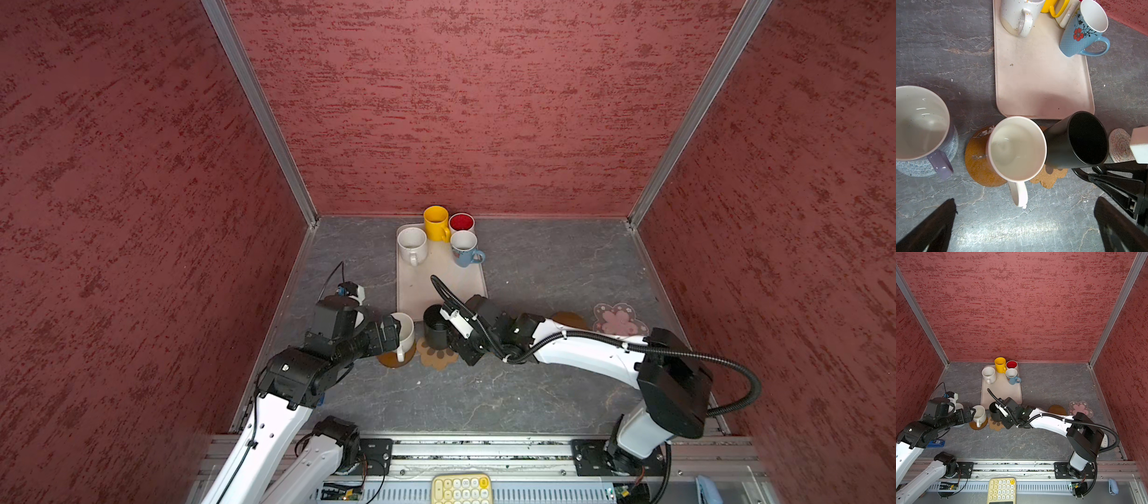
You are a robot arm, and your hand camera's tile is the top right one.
Figure out the distance from the fingertips to the white mug @ (x=1017, y=150). Give it in meters.
Roughly 0.182 m
Can you see if the amber disc coaster @ (x=977, y=165) is left of the fingertips?
Yes
Determine the left-right offset of the paw coaster @ (x=1051, y=177) from the fingertips. Give it in meters.
Right: 0.061 m
Which way to the black mug @ (x=1082, y=137) from the tool tip, left or right?
Right
